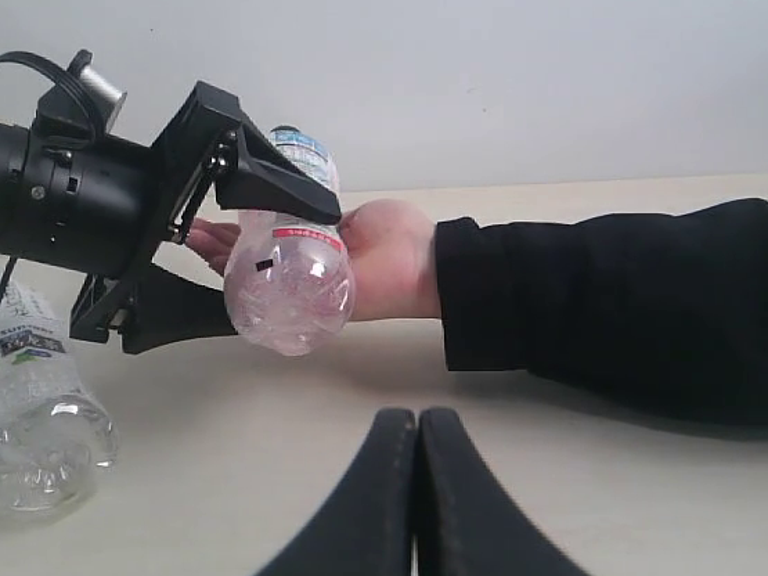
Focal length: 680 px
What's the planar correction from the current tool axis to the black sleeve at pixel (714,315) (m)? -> 0.151 meters to the right, then 0.068 meters down
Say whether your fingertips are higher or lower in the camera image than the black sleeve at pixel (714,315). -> lower
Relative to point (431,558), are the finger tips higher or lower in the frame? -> higher
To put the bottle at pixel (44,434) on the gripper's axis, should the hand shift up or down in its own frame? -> down
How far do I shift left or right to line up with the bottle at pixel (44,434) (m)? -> 0.177 meters to the left
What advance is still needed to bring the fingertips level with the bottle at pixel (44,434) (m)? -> 0.185 meters
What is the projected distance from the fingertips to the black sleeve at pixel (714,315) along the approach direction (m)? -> 0.210 meters
